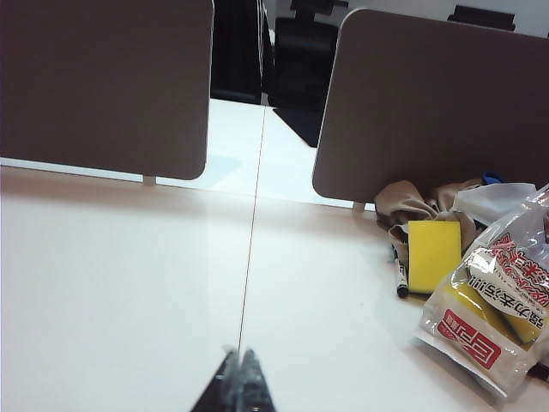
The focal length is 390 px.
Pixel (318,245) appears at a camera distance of 0.641 m.
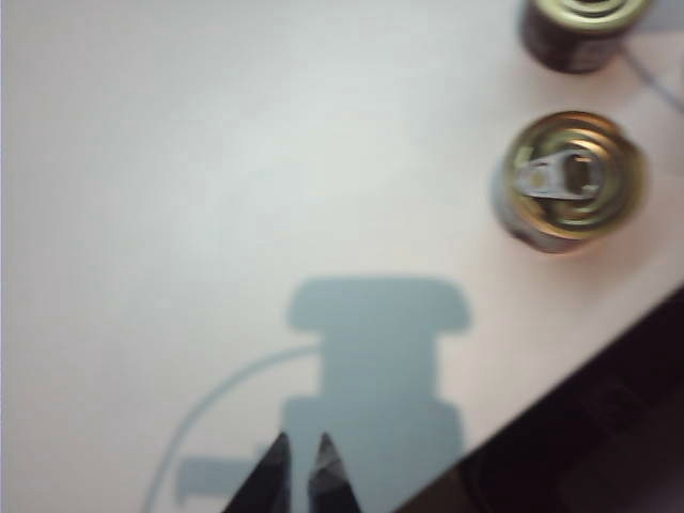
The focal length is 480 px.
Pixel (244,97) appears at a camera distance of 0.271 m.
